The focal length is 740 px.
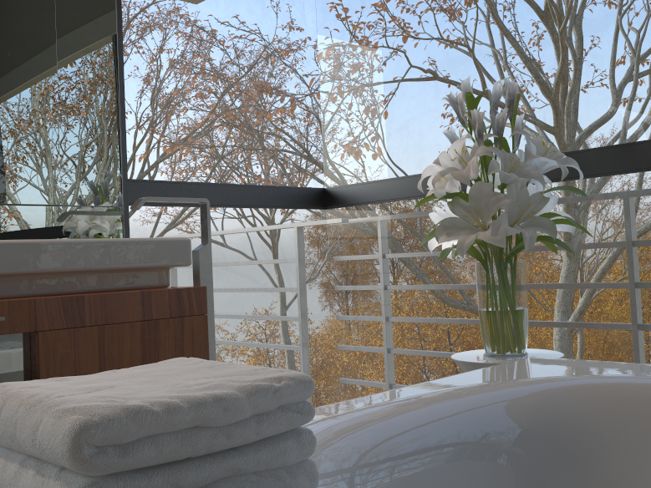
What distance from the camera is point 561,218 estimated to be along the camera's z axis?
2.05 meters

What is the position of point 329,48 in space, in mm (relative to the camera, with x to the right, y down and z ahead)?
(70, -3284, 12392)

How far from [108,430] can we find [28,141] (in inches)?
71.2

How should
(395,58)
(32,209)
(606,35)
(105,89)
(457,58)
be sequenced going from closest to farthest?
1. (32,209)
2. (105,89)
3. (606,35)
4. (457,58)
5. (395,58)

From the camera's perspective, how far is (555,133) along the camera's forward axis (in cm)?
1369

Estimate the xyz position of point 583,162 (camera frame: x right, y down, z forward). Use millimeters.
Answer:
(826, -261, 2372)

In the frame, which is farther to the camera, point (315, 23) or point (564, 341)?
point (564, 341)

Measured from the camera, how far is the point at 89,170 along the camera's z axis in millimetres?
2444

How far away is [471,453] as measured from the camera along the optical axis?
1.32 metres

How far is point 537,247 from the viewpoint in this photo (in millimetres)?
6558

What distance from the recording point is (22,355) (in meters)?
1.86

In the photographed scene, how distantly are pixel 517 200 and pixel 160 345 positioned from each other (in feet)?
3.48

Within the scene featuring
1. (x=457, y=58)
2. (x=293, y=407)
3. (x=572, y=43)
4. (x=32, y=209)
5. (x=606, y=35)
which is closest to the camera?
(x=293, y=407)

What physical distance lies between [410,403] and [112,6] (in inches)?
72.8

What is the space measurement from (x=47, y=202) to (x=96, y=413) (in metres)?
1.76

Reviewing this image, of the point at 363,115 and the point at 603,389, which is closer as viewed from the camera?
the point at 603,389

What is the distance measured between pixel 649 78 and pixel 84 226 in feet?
55.7

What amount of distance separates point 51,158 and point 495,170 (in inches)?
54.3

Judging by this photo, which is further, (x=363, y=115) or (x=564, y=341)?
(x=564, y=341)

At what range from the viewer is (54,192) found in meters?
2.34

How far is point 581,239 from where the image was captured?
49.4 feet

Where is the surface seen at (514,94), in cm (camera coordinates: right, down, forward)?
(51, -41, 199)

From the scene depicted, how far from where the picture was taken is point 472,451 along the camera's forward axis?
4.35 feet
